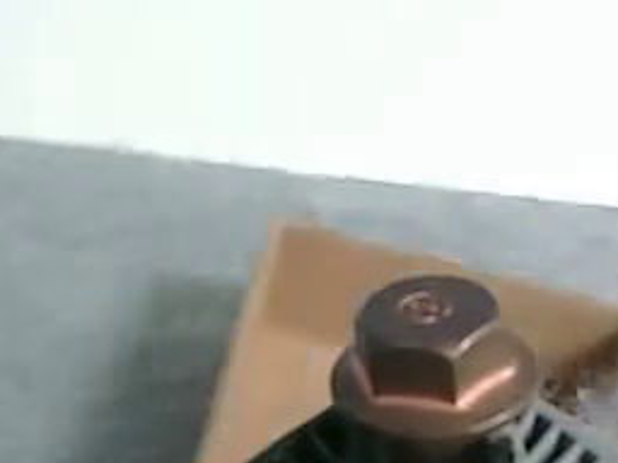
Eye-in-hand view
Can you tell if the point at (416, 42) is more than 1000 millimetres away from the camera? no
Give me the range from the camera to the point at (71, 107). Depth: 527 millimetres.
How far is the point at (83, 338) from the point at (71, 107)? Straight line: 180 millimetres.
